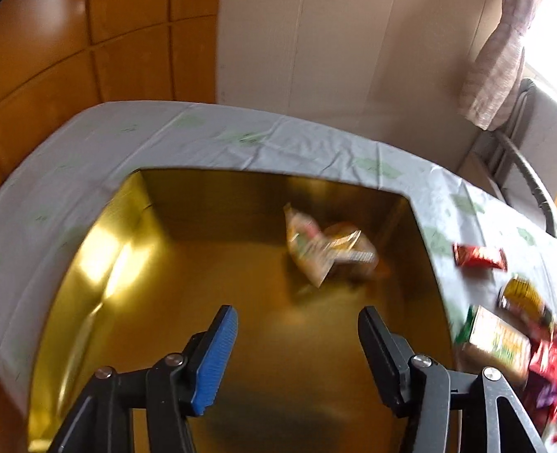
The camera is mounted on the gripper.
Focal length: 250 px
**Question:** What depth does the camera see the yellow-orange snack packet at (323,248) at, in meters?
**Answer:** 0.189 m

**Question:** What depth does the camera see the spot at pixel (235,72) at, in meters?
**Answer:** 1.175 m

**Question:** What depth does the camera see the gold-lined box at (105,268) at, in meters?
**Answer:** 0.189 m

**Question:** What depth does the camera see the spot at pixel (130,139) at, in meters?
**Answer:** 0.355 m

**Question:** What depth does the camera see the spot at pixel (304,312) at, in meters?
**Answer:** 0.193 m

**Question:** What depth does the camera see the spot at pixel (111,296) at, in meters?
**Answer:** 0.187 m

